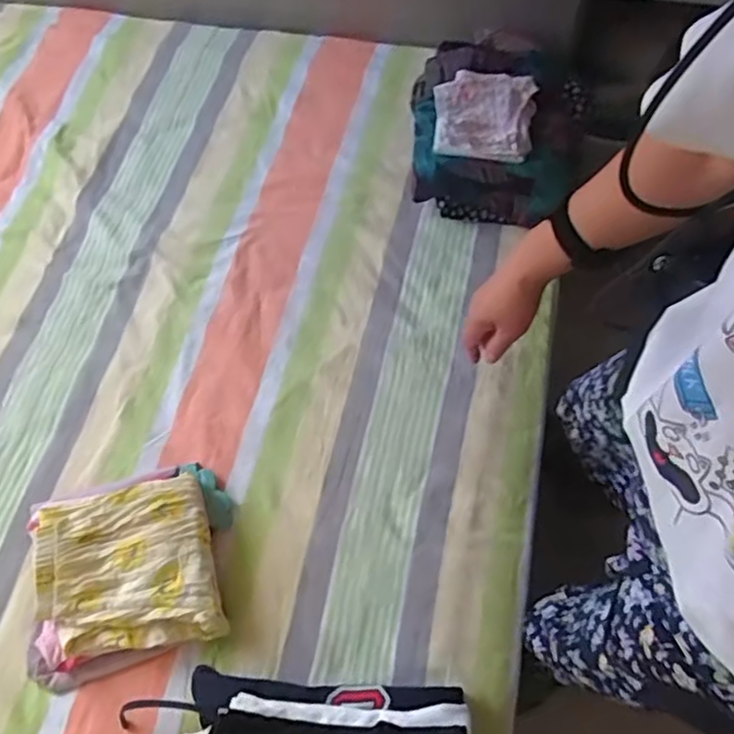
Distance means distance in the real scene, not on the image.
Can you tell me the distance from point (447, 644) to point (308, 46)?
120.6cm

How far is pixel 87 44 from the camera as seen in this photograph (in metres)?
1.49

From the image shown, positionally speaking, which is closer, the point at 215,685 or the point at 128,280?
the point at 215,685

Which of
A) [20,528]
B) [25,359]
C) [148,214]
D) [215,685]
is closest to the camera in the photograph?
[215,685]

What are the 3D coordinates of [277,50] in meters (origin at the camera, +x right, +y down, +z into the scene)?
(-0.188, -0.668, 1.398)

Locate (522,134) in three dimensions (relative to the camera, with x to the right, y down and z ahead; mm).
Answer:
(266, -396, 1129)

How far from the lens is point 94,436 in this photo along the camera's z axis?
1.01m

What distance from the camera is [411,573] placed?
0.91m

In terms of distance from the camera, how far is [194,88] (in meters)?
1.35

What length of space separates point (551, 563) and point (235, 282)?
29.94 inches

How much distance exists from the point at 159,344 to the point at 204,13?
80.8 centimetres

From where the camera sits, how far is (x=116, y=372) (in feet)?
3.42

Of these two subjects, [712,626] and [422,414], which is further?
[422,414]

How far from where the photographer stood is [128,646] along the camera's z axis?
33.76 inches

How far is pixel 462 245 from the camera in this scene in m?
1.13

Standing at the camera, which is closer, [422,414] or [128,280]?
[422,414]

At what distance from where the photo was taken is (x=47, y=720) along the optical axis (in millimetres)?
854

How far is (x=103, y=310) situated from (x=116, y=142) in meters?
0.40

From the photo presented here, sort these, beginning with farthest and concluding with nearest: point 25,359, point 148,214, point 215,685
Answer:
1. point 148,214
2. point 25,359
3. point 215,685

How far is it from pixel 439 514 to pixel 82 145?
3.188 ft

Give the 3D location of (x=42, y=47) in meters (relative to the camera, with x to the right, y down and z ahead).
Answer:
(-0.706, -0.696, 1.443)

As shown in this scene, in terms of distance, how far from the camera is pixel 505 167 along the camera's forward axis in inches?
44.20

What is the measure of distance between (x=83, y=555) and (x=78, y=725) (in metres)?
0.21
